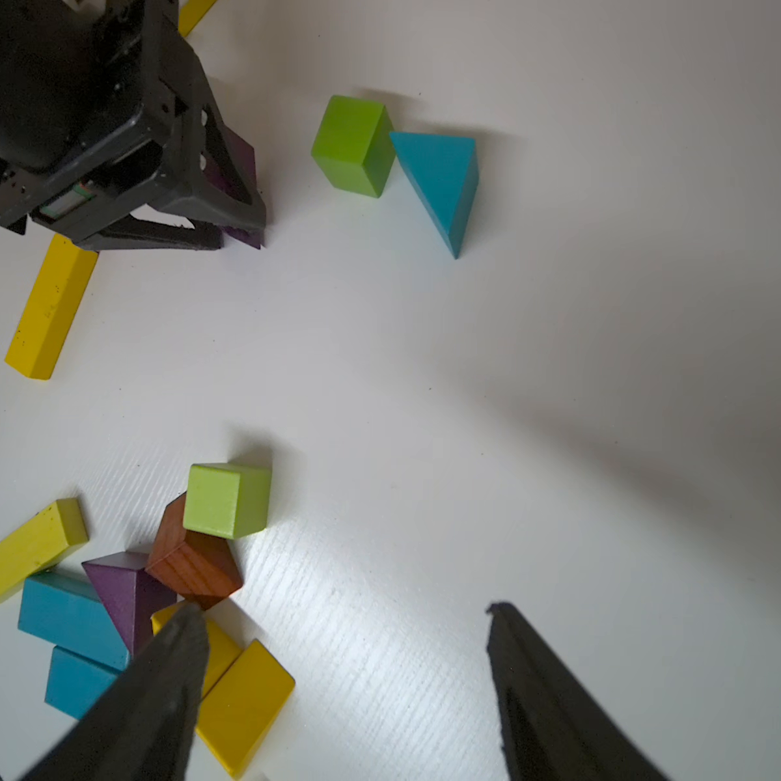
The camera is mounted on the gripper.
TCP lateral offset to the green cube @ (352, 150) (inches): right: 0.3
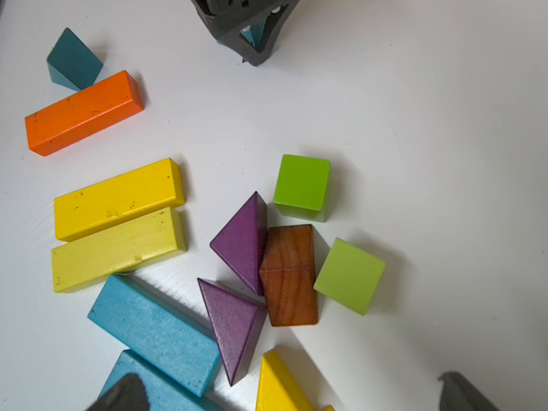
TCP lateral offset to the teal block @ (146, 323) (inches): left: 3.4
